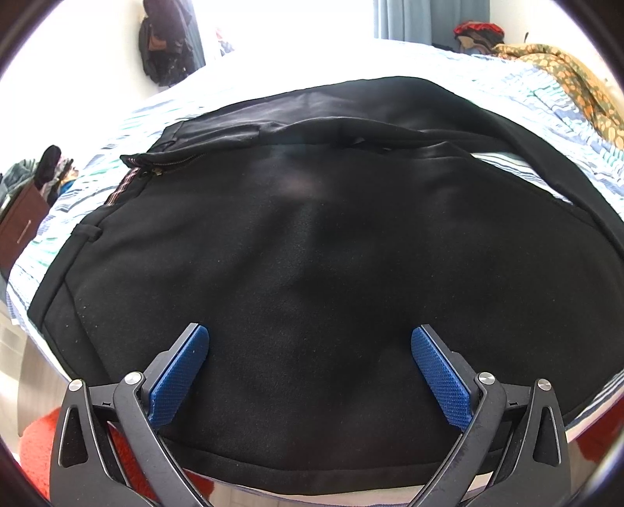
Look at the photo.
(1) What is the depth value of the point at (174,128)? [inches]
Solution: 11.3 in or so.
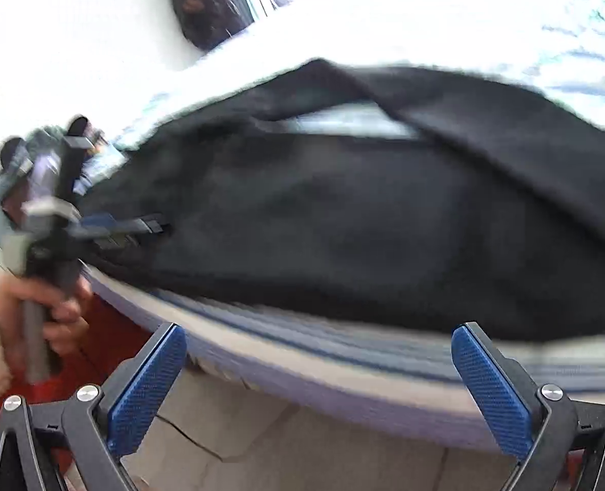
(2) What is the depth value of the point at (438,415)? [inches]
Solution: 4.8 in or so.
